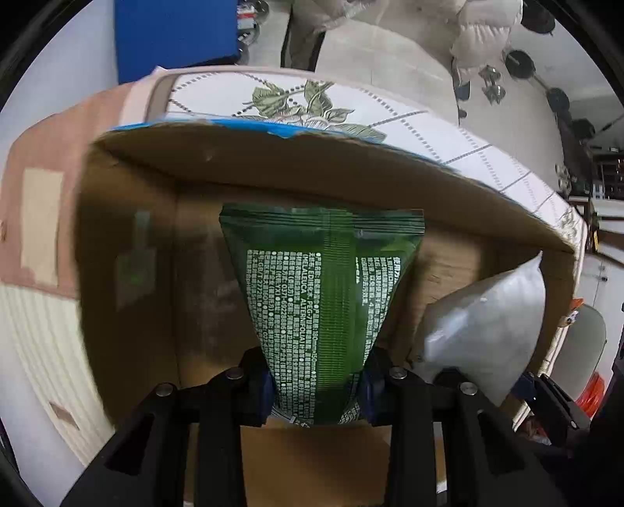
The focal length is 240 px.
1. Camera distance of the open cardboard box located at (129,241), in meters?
about 0.13 meters
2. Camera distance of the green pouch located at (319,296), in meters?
about 0.08 meters
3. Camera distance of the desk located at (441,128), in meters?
about 0.17 meters
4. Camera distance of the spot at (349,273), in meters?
about 0.08 meters
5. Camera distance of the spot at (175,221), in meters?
about 0.19 meters
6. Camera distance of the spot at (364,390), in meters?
about 0.08 meters
